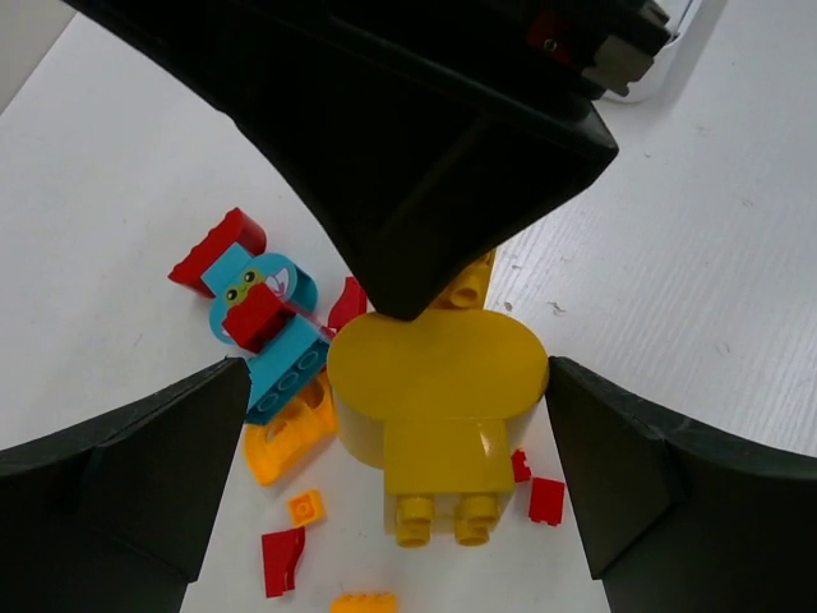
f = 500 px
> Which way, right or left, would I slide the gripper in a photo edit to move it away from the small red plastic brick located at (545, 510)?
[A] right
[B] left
[B]
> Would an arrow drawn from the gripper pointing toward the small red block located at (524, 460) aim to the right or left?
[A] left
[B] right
[B]
